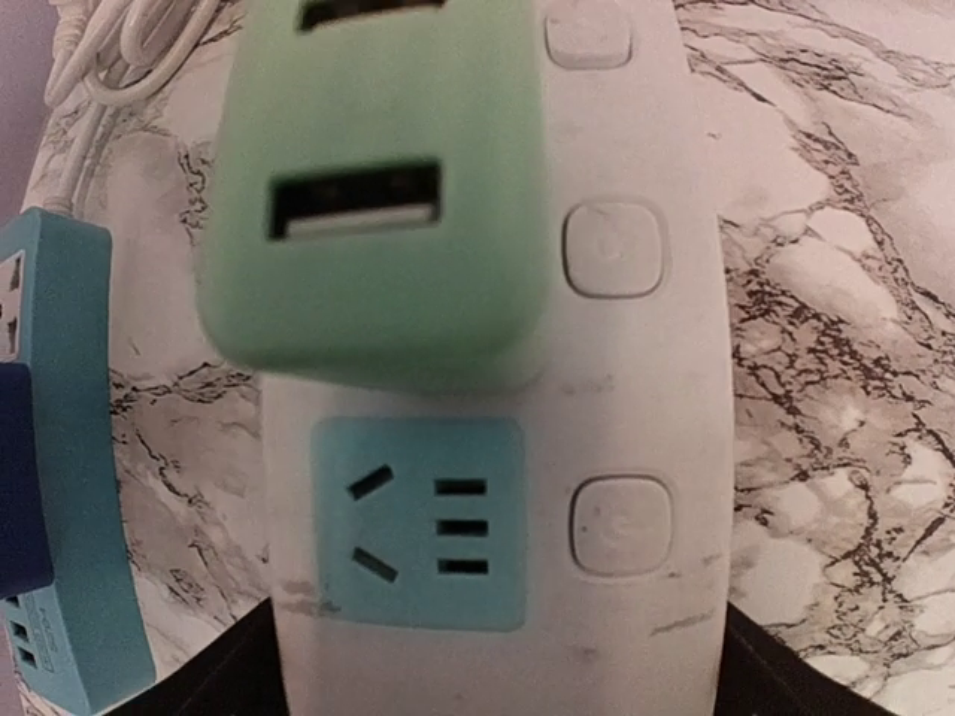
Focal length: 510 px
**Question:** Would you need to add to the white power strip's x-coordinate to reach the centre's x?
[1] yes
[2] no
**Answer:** [2] no

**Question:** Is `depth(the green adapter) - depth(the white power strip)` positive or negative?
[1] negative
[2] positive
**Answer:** [1] negative

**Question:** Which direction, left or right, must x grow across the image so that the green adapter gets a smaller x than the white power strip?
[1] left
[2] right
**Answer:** [2] right

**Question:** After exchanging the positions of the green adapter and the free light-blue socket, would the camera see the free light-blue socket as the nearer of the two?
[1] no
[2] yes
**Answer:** [2] yes

